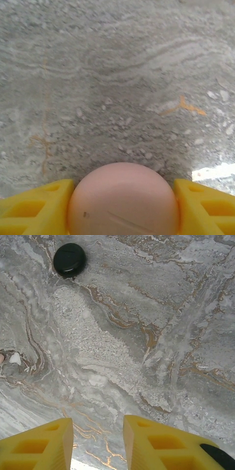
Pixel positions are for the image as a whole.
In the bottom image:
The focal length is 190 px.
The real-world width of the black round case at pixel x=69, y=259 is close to 1.9 in.
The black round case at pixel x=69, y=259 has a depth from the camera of 10.5 in.
